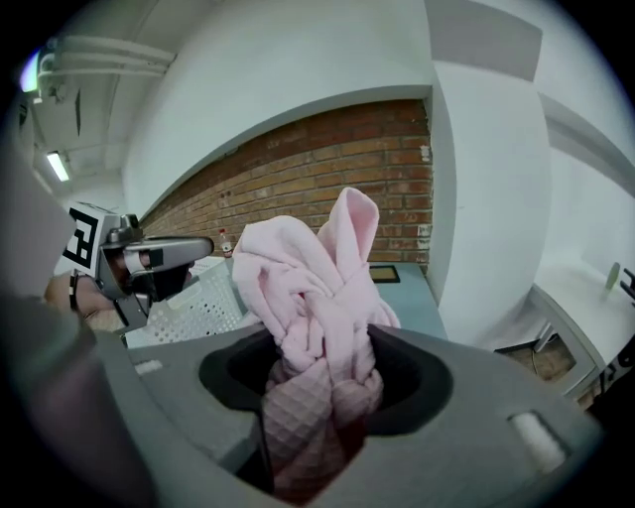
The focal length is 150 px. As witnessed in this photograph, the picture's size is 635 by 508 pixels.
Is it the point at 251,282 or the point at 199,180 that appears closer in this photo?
the point at 251,282

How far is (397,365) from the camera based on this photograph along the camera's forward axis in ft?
0.21

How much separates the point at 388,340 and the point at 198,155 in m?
1.11

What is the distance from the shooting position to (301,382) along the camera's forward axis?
7.1cm

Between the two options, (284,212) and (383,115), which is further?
(284,212)

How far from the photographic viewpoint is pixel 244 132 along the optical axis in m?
0.52

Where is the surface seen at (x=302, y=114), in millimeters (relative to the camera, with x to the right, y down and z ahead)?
(-70, -535, 473)

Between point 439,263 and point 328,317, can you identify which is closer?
point 328,317

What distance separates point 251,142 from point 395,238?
86.3cm

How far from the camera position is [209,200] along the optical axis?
0.92 m

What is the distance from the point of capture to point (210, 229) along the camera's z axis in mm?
1024

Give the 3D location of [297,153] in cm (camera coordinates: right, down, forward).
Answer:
(-10.2, -43.9, 60.9)

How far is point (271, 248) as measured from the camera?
0.310 feet

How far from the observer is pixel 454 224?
0.34 m

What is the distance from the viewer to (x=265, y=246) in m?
0.09

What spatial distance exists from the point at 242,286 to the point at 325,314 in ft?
0.17

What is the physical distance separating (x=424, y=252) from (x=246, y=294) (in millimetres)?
698

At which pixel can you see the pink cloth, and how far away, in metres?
(309,289), 0.093 metres
